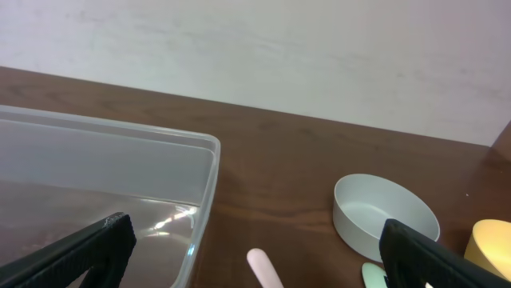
Q1. The container located at column 373, row 200 never gets reached by a sideways scan starting at the image centre if the scan goes which way, right or left?
a. right
b. left
A1. b

Q2. Suppose the yellow cup gets flicked horizontally so it crosses the whole picture before leaving. Does it go left or right?
a. right
b. left
A2. b

Q3. If the gripper slid straight sideways into the yellow cup, which side of the yellow cup, as the camera sees it, would not take the hit, right or left?
a. right
b. left
A3. a

